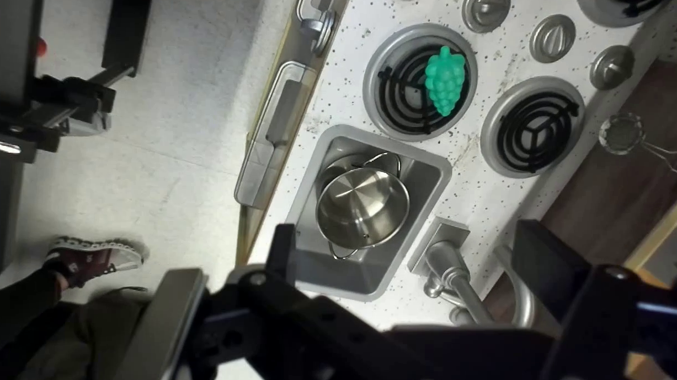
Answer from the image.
**Let me know the depth of the spot at (530, 129).**
Close to 50.4 centimetres.

**Check which of the spot at (126, 367) and the spot at (590, 221) is farther from the camera.**
It's the spot at (590, 221).

**Which is closer: the spot at (16, 307), the spot at (560, 346)?**
Going with the spot at (560, 346).

**Next, the distance between the spot at (530, 129) and the spot at (647, 337).**
Straight line: 46.3 centimetres.

**How far is the spot at (647, 337) from me, looking through this camera?**
8.8 centimetres.

**How far from the camera would you say the spot at (602, 341) is?**
It's about 8.5 centimetres away.

**Between the spot at (126, 367) and the spot at (602, 341), what's the distance?**
roughly 9.6 centimetres

